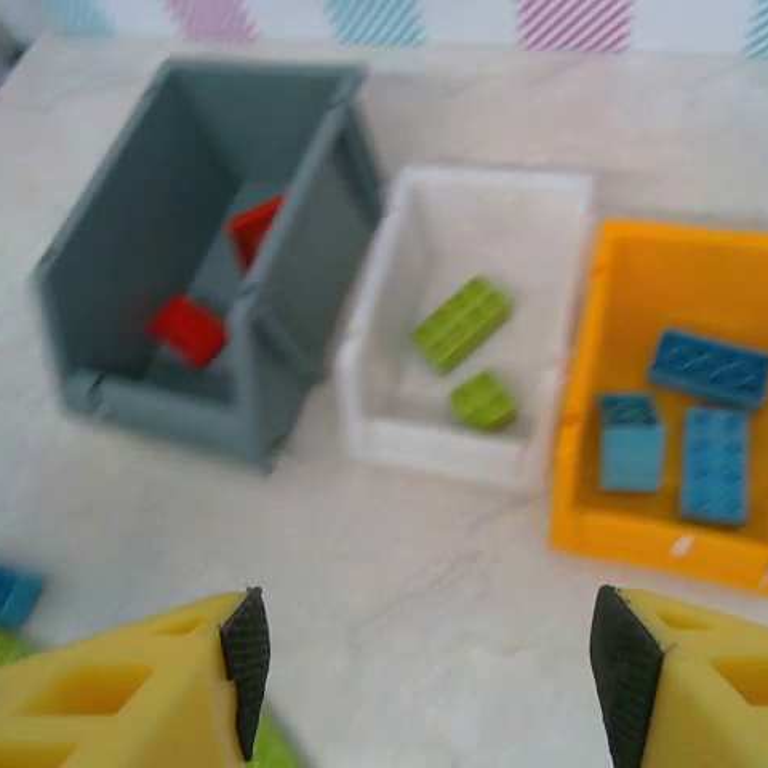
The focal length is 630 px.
What's the spatial distance between the orange-yellow bin at (666, 546) and the grey-blue bin at (124, 240)?
15.0 inches
the white bin at (442, 440), width
4.9 inches
Need the white bin at (442, 440)'s length.
7.4 inches
width check, the grey-blue bin at (124, 240) vs 16 inches: is it wider
No
Tell me which of the orange-yellow bin at (666, 546) and the grey-blue bin at (124, 240) is more distant from the lens.
The grey-blue bin
Tell me the distance from the camera to the white bin at (442, 440).
13.9 inches
Before I go further, how long is the grey-blue bin at (124, 240)?
9.9 inches
